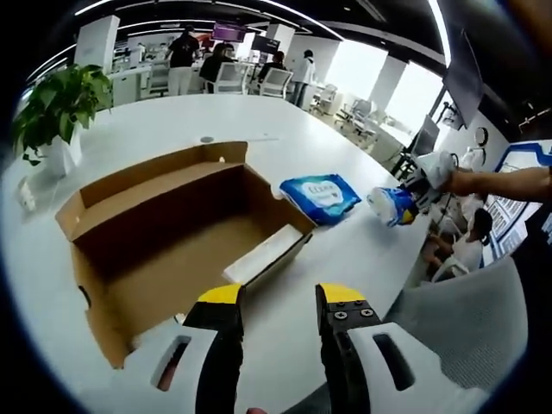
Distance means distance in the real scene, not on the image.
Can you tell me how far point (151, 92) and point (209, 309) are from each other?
128.14 inches

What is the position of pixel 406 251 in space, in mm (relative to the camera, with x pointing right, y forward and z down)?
(326, 389, 120)

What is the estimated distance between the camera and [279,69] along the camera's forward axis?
2.413 metres

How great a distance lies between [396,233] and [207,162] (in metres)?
0.504

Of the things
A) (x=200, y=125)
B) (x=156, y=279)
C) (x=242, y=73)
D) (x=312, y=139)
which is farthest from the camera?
(x=242, y=73)

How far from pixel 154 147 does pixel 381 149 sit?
2.539 m

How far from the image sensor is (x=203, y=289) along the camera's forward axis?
8.34 inches

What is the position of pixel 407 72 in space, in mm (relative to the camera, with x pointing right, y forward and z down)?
(3217, 2890, -3425)

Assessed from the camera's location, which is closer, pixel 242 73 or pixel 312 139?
pixel 312 139

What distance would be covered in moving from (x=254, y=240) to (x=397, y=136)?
2502 millimetres

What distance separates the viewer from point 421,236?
0.459 metres

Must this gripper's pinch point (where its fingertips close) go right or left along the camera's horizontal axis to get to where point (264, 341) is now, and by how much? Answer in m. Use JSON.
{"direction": "left", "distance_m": 0.021}

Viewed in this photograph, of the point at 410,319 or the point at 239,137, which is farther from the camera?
the point at 239,137

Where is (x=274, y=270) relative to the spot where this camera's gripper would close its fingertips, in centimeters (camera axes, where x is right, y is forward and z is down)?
(-0.9, 13.3, 4.5)

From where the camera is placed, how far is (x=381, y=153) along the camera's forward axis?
7.224 ft

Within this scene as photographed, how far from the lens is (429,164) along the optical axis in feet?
0.892

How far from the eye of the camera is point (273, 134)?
2.020 feet

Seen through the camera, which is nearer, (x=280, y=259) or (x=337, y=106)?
(x=280, y=259)

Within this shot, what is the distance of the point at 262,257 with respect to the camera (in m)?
0.209

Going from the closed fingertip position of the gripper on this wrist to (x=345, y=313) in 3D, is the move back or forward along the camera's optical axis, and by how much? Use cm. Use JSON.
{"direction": "back", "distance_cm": 4.9}

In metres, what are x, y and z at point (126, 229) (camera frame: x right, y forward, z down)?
(-0.203, 0.171, 0.031)

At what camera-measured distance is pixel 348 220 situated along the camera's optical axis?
0.406 metres

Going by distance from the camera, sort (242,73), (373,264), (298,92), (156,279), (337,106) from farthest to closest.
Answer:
(337,106)
(298,92)
(242,73)
(373,264)
(156,279)

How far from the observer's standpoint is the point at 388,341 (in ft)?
0.161

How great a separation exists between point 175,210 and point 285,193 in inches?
8.52

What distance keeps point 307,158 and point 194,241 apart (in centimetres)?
42.1

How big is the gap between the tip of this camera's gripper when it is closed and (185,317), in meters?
0.139
